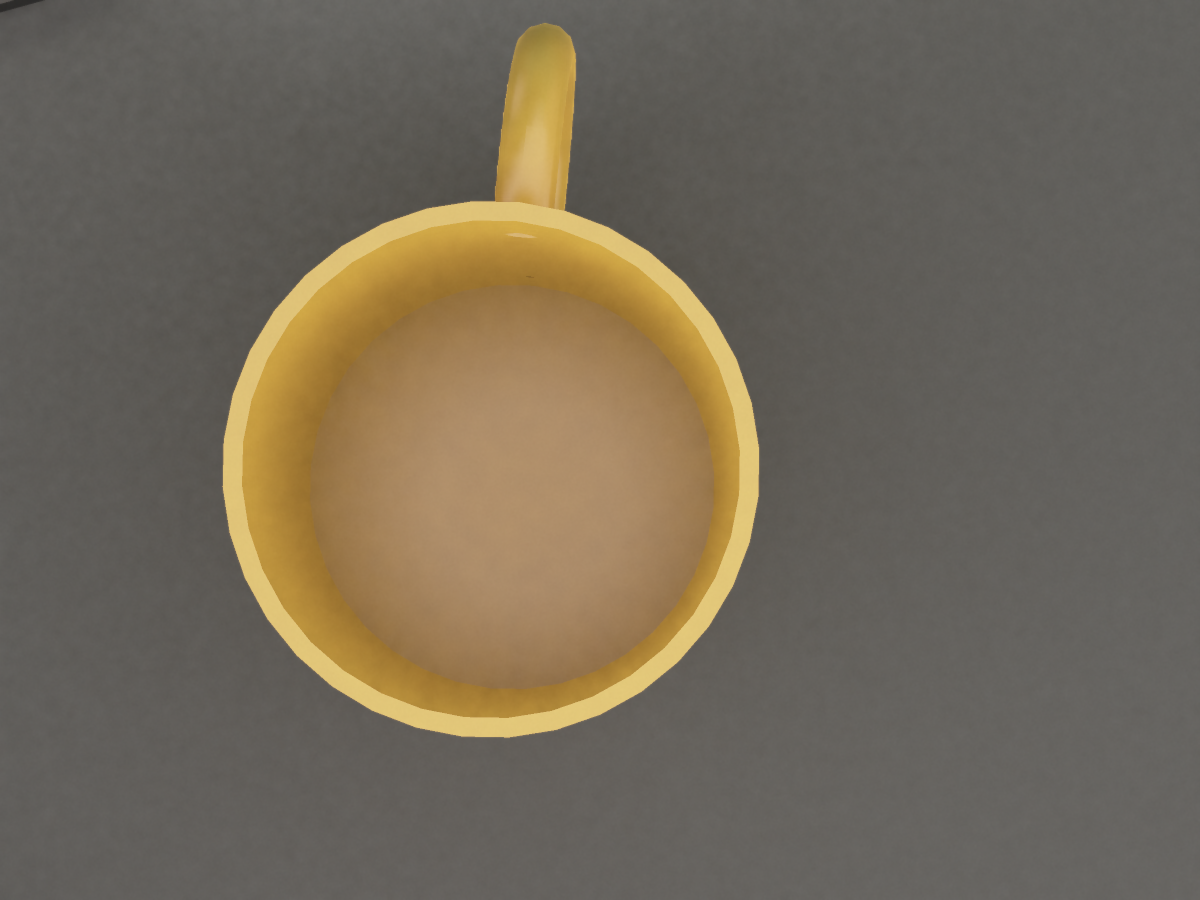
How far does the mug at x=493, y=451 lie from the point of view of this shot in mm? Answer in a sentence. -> Relative to the camera, the mug at x=493, y=451 sits at a depth of 498 mm.
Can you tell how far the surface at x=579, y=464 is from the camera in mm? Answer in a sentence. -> The depth of the surface at x=579, y=464 is 498 mm.
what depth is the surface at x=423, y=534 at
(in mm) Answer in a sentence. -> The surface at x=423, y=534 is at a depth of 497 mm.
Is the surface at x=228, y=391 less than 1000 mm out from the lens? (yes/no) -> Yes.
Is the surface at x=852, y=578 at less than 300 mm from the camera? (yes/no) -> No.
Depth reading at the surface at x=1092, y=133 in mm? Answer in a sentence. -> The surface at x=1092, y=133 sits 504 mm from the camera.
